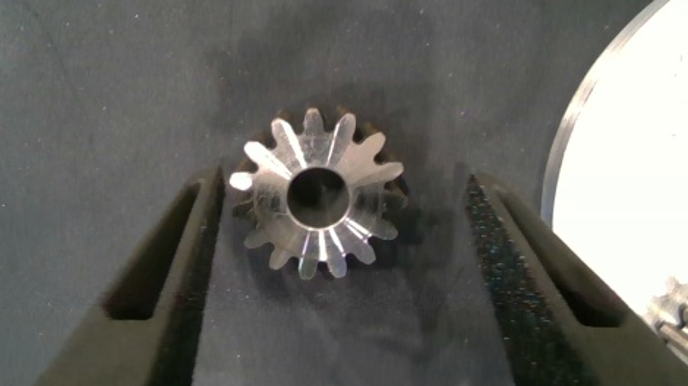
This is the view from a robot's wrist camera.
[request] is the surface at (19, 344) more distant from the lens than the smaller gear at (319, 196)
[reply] yes
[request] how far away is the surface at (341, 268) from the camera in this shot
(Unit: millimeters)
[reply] 127 mm
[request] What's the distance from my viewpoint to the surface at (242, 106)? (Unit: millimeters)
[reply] 133 mm
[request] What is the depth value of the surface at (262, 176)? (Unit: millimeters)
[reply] 118 mm
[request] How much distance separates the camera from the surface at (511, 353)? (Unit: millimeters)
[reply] 100 mm
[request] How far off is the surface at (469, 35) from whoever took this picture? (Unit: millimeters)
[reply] 134 mm
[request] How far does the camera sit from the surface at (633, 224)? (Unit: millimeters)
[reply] 145 mm
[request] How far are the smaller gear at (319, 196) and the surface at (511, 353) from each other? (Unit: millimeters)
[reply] 58 mm
